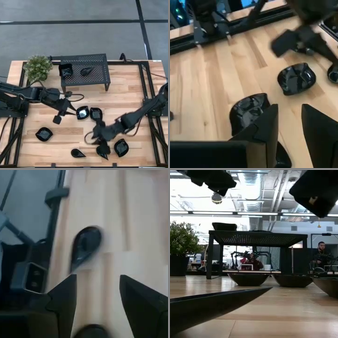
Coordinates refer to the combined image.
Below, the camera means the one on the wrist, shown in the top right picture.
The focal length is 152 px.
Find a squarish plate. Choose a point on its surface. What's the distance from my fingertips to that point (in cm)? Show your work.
Where the fingertips would meet: at (290, 112), depth ≈ 11.0 cm
Squarish plate: at (249, 108), depth ≈ 31.8 cm
Forward = object depth − fingertip depth = 31.8 − 11.0 = 20.8 cm
Right of the fingertips ≈ -6.9 cm
Down from the fingertips ≈ 2.9 cm
Straight-line distance = √(forward² + right² + down²) = √(20.8² + (-6.9)² + 2.9²) = 22.1 cm
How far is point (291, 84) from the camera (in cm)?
35.6
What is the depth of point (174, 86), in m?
0.424
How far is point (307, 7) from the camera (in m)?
0.216
